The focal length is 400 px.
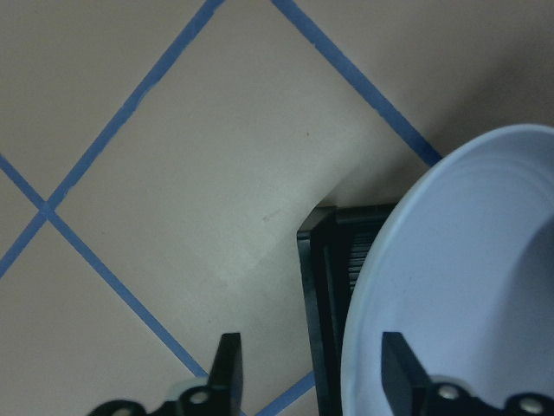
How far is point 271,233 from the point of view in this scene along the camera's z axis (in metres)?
0.284

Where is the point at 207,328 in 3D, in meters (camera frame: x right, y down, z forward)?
(-0.055, 0.092, 0.308)

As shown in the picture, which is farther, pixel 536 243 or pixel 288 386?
pixel 288 386

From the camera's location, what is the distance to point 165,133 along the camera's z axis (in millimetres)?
287

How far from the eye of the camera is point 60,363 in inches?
13.49

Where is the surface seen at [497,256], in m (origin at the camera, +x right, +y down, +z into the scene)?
(0.112, 0.024, 0.207)

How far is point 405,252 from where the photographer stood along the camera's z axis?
0.593 feet

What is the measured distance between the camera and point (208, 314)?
30.6 centimetres

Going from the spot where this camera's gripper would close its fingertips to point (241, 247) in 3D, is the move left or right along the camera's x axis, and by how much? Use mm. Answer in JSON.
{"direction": "left", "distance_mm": 40}

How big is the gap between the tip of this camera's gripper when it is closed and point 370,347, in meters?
0.032

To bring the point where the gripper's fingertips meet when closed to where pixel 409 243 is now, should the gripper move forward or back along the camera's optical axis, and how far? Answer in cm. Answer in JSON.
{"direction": "forward", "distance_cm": 2.0}

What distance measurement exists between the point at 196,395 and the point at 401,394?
0.066m

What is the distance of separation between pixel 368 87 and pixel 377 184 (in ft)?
0.202

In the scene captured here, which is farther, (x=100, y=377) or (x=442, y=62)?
(x=100, y=377)

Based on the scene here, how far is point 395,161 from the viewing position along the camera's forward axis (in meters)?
0.259

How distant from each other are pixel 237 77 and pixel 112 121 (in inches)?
3.93

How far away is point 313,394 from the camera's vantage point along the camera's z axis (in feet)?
0.985

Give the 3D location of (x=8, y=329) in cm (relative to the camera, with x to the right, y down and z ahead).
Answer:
(-23.6, 10.5, 34.8)

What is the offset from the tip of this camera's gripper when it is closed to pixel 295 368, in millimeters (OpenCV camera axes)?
(0, 61, 139)

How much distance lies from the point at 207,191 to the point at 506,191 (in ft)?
0.615

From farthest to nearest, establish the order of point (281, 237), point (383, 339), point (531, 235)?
point (281, 237)
point (531, 235)
point (383, 339)

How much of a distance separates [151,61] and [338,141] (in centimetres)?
14.2

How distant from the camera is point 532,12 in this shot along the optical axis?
0.751 feet

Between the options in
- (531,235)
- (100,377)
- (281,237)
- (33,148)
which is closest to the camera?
(531,235)

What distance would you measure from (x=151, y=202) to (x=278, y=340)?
0.139 metres

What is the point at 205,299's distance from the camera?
30.4 cm

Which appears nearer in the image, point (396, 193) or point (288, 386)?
point (396, 193)
